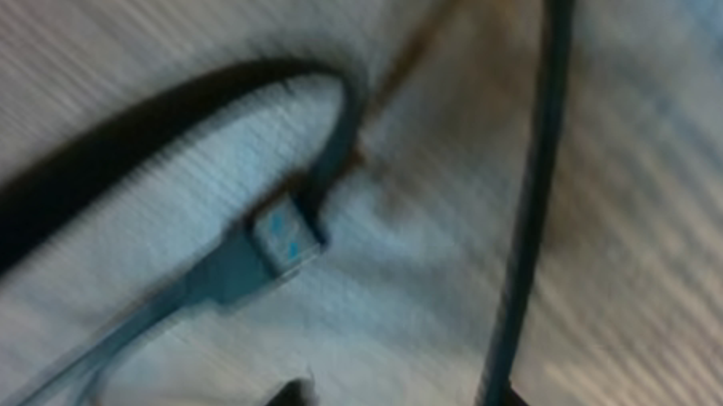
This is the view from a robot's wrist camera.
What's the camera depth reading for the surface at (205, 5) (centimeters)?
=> 9.9 cm
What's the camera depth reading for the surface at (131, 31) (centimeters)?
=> 10.5 cm
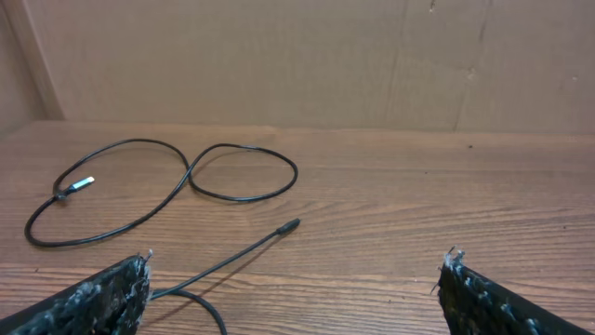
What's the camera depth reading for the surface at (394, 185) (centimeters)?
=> 44.0 cm
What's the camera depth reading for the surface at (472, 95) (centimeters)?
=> 58.7 cm
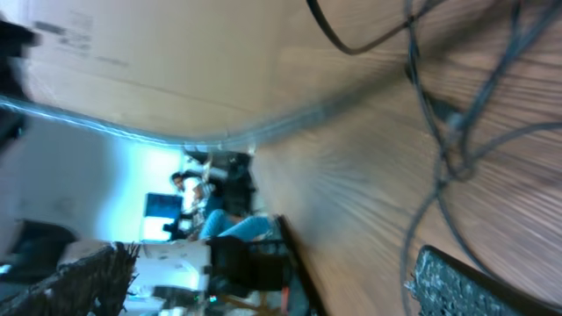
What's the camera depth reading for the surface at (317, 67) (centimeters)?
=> 60.4 cm
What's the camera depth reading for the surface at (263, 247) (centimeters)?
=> 58.7 cm
